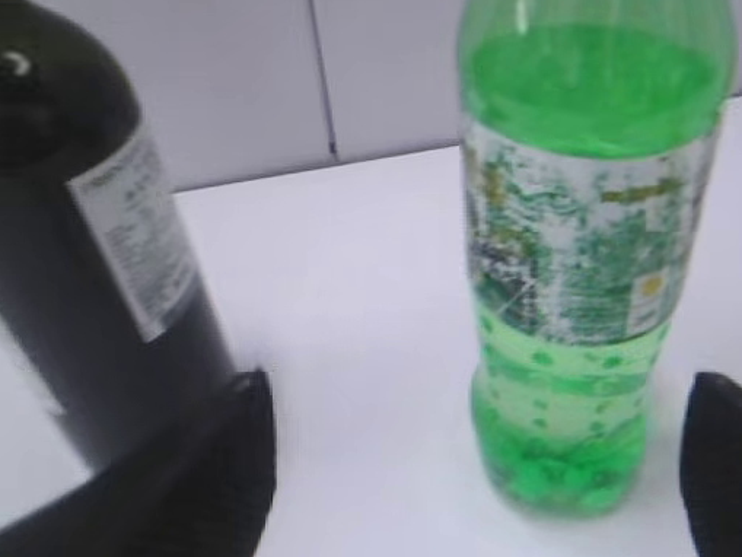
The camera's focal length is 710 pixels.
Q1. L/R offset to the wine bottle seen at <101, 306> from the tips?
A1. left 9.5 cm

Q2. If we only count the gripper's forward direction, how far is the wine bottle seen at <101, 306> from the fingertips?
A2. around 6.4 cm

